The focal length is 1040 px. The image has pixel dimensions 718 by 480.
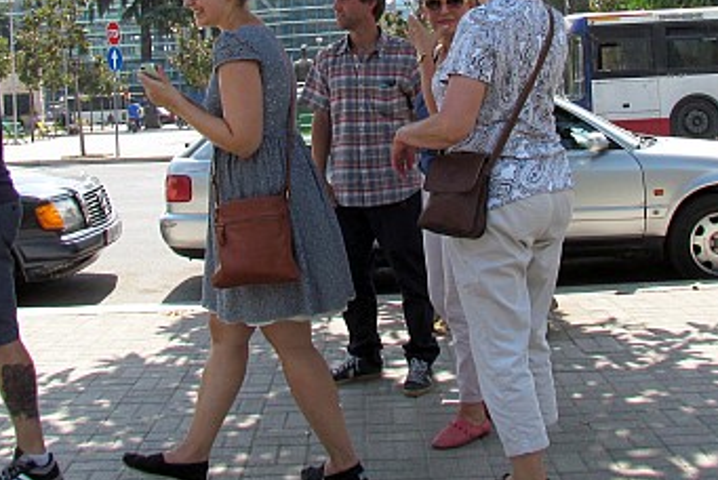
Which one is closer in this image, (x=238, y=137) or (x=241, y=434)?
(x=238, y=137)

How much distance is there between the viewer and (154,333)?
6.34 m

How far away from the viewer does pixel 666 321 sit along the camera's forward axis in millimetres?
6187

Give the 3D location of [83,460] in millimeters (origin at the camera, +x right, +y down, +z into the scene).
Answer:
(-1093, 872, 4091)

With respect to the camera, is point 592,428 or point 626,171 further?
point 626,171

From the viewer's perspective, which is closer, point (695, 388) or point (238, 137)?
point (238, 137)

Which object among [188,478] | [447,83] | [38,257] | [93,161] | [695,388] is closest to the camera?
[447,83]

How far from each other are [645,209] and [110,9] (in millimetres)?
58895

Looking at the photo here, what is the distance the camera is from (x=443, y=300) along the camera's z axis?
429 cm

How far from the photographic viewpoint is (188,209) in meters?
7.92

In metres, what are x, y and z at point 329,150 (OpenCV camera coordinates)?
(-0.14, -0.43, 4.97)

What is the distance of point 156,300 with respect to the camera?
26.5ft

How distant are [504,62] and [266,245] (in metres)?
0.93

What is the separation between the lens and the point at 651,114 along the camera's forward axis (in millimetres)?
21713

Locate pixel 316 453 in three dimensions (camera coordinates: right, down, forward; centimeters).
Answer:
(-17, 83, 412)

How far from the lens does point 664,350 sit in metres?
5.49

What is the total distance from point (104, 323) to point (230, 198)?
11.6 feet

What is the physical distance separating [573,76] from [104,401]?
714 inches

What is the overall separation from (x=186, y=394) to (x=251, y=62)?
2.19 m

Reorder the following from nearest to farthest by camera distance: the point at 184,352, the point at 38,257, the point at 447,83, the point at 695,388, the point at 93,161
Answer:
1. the point at 447,83
2. the point at 695,388
3. the point at 184,352
4. the point at 38,257
5. the point at 93,161

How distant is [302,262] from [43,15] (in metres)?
35.4

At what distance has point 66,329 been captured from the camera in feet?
21.4

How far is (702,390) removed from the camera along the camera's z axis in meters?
4.77
